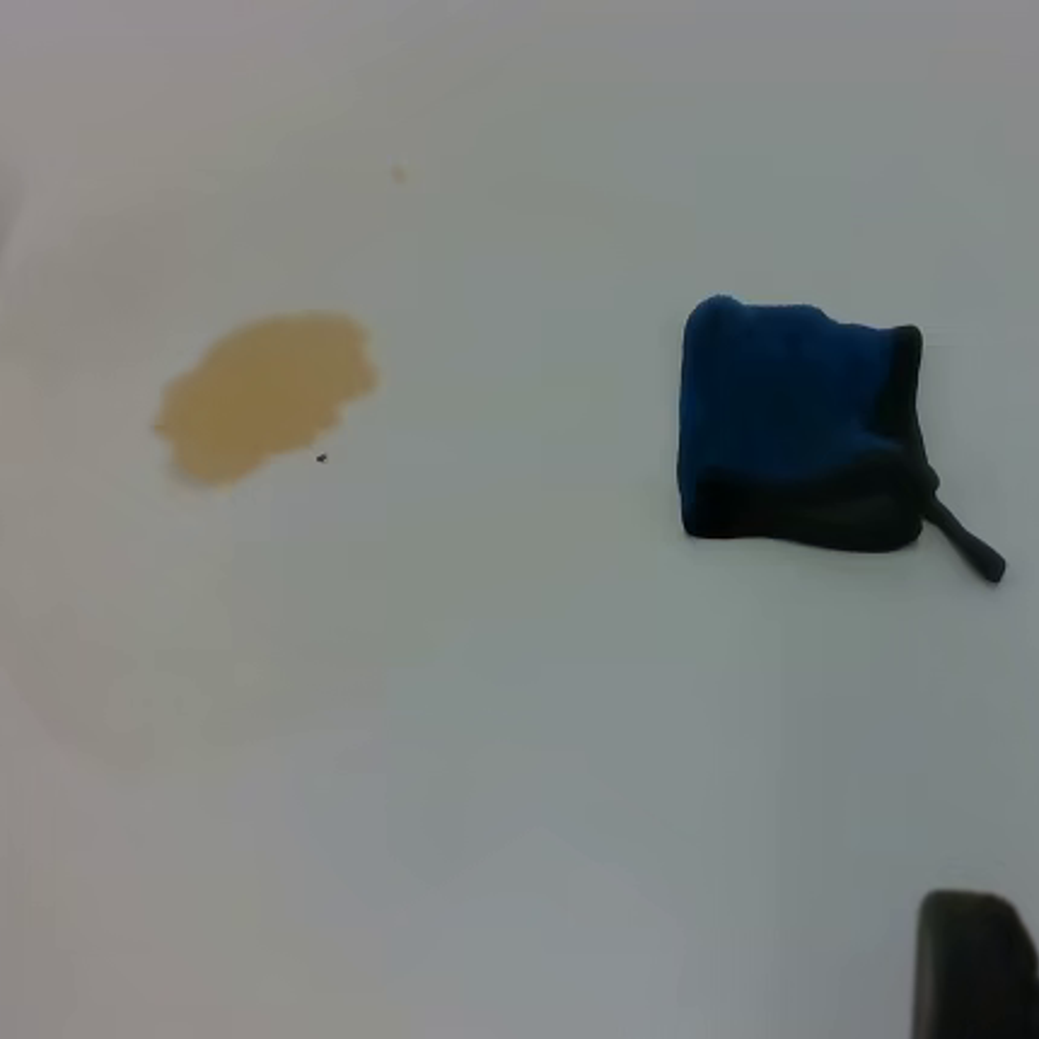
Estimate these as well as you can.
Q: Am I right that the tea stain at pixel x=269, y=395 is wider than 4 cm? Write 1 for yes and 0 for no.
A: 1
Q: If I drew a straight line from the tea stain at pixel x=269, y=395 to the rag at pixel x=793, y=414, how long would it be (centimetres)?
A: Best guess: 21.9 cm.
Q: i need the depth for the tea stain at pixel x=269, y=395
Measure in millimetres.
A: Maybe 616 mm.
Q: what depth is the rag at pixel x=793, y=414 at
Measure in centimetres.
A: Approximately 58.3 cm.
